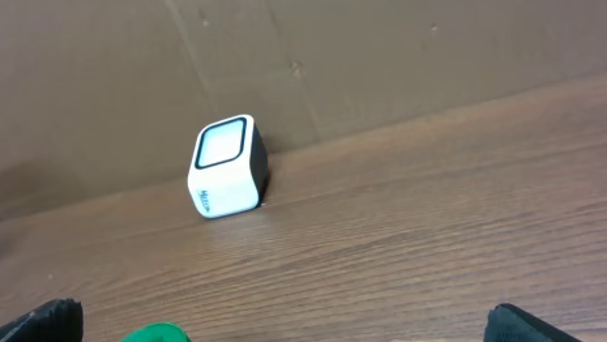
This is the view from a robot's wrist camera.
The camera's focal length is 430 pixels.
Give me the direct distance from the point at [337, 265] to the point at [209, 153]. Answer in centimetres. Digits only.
25.3
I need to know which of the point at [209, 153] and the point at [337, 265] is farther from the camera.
point at [209, 153]
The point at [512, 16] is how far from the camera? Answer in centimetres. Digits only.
52.1
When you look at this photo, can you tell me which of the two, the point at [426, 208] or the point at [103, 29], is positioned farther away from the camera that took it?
point at [103, 29]
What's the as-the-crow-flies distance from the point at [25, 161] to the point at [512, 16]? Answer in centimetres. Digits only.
86.2
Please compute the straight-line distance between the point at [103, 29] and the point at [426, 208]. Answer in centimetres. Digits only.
53.6
